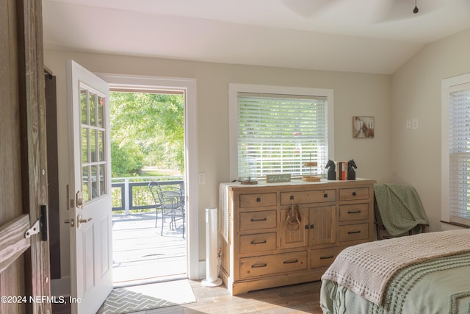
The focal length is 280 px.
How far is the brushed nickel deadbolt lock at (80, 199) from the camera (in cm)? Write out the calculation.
Edges: (79, 190), (79, 208)
Real span: about 13.1 cm
Span in the image = 208 - 190 = 18 px
Depth = focal length * real span / span in the image = 280 * 13.1 / 18 = 203.8 cm
